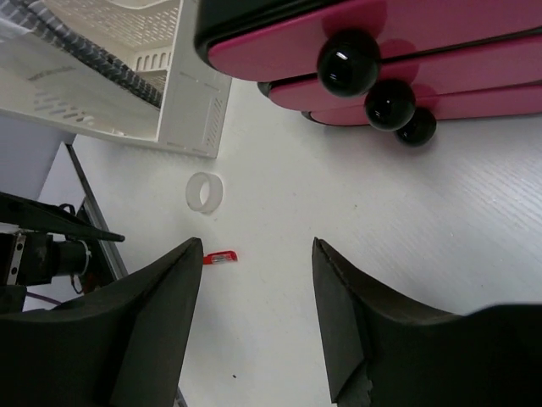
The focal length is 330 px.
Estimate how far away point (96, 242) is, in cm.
59.3
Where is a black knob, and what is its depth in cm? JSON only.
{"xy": [349, 65], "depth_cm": 14.9}
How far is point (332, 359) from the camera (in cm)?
10.5
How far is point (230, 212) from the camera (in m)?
0.41
